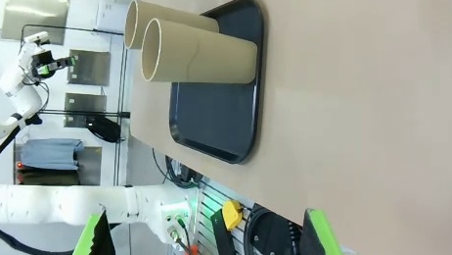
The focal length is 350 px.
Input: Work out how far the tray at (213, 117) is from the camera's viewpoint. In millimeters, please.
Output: About 635mm.
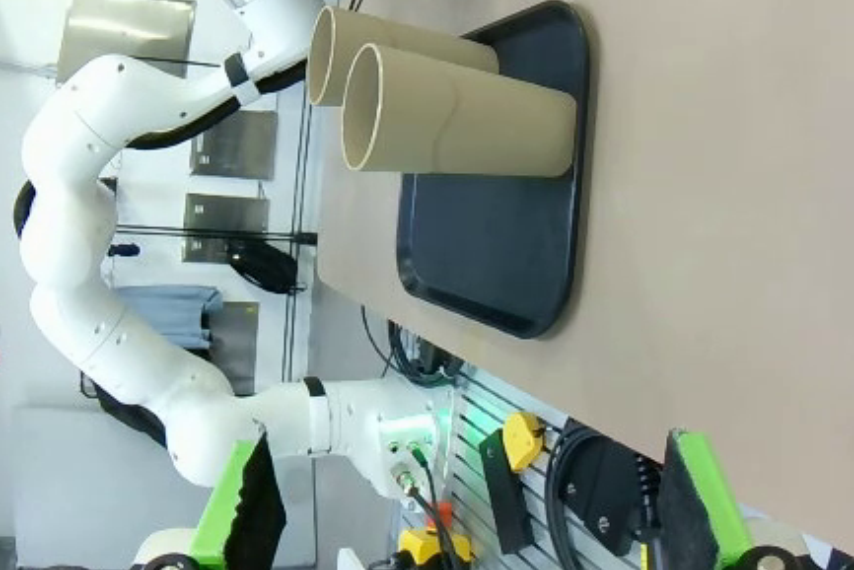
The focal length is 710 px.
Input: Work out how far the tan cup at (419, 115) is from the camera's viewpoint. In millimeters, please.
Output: About 444mm.
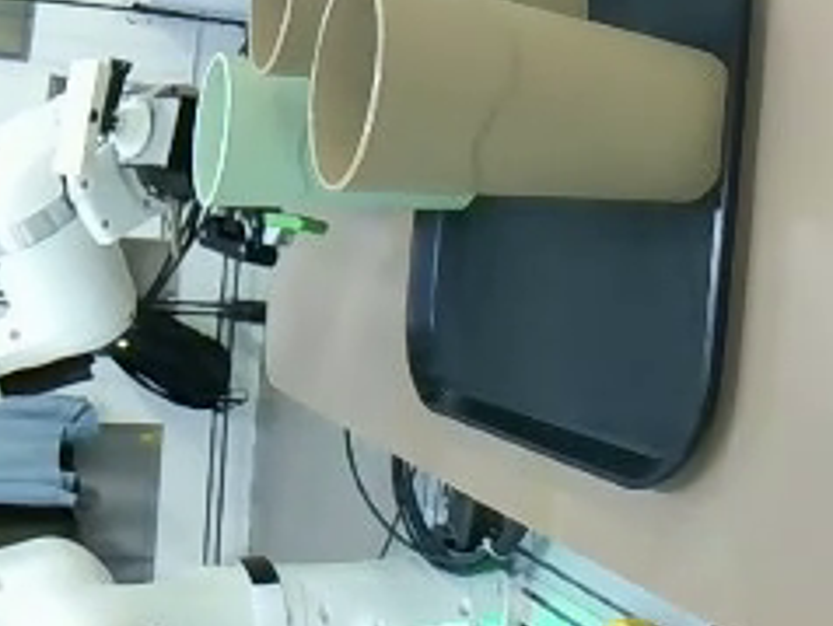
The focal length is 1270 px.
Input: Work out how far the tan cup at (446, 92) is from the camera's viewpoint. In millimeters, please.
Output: About 444mm.
